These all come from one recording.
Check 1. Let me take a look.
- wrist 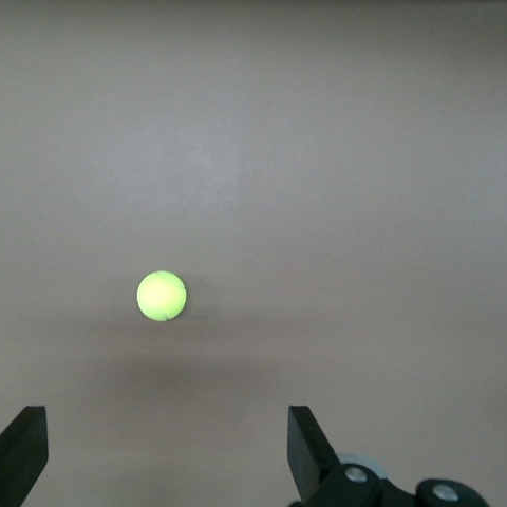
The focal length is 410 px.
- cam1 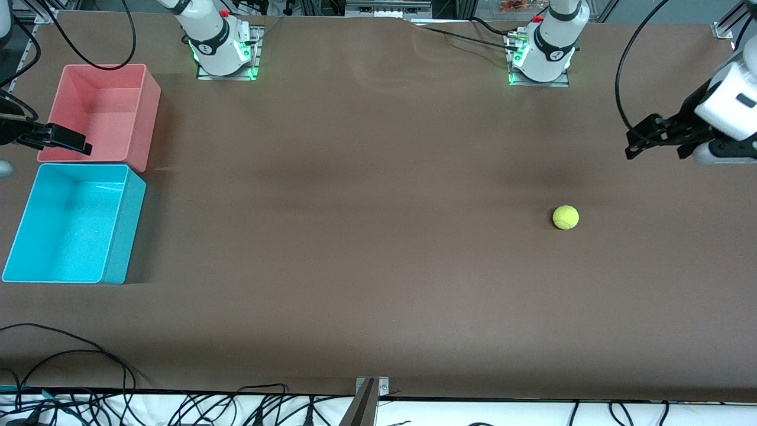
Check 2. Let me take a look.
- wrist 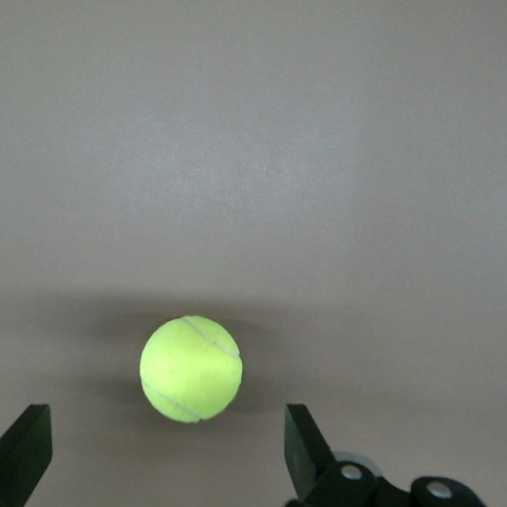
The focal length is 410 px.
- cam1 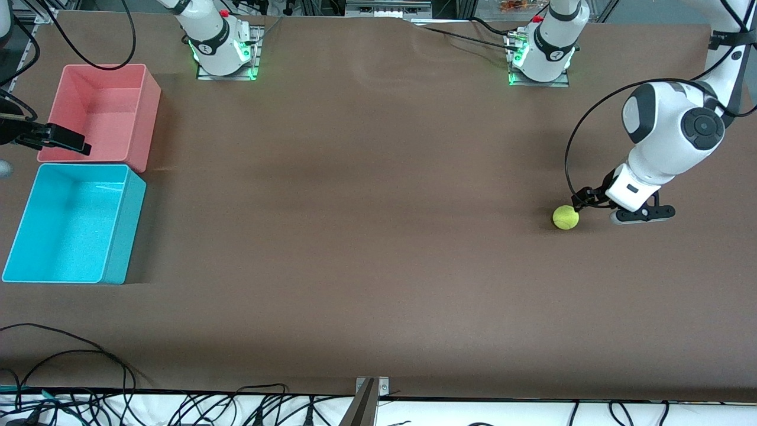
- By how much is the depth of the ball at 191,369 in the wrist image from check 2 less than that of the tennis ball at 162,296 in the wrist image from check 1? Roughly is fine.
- 29cm
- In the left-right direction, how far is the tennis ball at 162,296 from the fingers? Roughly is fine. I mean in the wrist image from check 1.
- Left by 3cm
